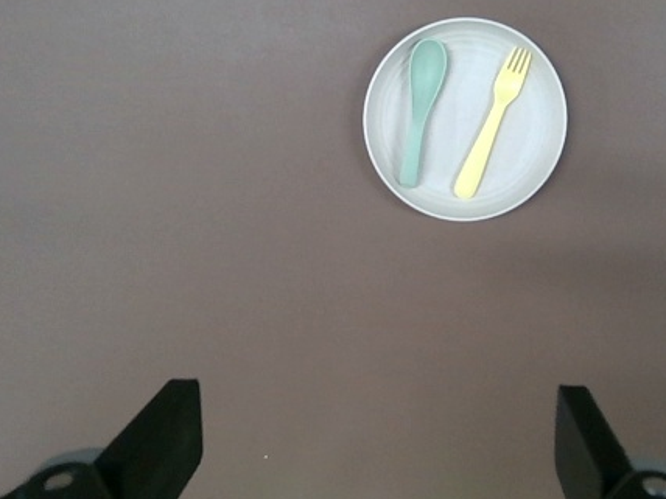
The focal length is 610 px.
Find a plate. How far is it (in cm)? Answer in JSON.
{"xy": [528, 146], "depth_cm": 61.3}
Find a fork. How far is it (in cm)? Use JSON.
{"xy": [511, 76], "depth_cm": 59.9}
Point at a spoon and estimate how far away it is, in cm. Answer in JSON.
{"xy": [428, 61], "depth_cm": 59.8}
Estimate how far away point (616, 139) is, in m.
0.611
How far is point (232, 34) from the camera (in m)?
0.610
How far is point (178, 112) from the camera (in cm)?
62.6
